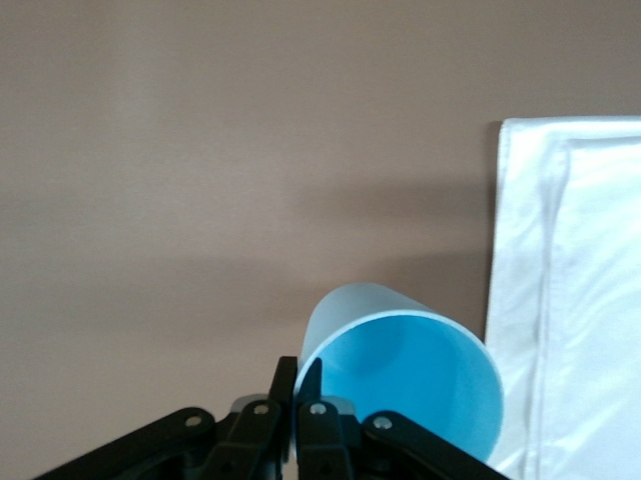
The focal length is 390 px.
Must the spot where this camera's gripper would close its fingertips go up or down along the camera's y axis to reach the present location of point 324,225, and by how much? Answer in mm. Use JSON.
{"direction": "up", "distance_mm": 77}

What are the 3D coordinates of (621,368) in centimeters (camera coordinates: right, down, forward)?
(24.4, 10.2, 31.5)

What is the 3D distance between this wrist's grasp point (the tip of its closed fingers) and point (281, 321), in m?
0.161

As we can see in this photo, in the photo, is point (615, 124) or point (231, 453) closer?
point (231, 453)

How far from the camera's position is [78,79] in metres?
0.308

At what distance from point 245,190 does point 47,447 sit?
11.54 inches

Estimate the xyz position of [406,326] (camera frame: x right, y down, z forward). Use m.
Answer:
(0.044, 0.044, 0.209)

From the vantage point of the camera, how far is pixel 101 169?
31.5 centimetres

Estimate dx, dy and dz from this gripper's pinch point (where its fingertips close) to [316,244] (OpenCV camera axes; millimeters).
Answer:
(5, -62, 151)

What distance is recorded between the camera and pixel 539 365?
317mm

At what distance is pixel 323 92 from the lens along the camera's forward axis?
0.990ft

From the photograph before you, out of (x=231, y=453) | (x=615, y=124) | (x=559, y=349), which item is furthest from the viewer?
(x=559, y=349)

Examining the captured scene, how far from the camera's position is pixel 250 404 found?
12.0cm

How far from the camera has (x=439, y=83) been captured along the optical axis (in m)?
0.297

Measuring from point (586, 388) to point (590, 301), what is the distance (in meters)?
0.074

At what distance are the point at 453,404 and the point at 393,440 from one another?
0.074 m

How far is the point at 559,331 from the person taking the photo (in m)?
0.313

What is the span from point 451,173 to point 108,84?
28.1 centimetres

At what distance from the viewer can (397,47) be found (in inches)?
11.64

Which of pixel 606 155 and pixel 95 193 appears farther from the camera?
pixel 95 193

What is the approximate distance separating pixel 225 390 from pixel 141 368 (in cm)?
7.5

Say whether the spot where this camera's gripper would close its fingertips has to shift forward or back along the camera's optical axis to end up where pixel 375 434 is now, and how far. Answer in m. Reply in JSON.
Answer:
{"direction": "back", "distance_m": 0.059}

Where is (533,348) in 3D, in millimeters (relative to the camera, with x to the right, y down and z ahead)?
(172, 86, 316)

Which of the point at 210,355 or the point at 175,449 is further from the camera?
the point at 210,355

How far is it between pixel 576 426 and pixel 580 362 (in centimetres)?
5.6

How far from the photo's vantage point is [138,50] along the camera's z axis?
30.3 cm

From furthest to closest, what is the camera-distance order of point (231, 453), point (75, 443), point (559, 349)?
point (75, 443) → point (559, 349) → point (231, 453)
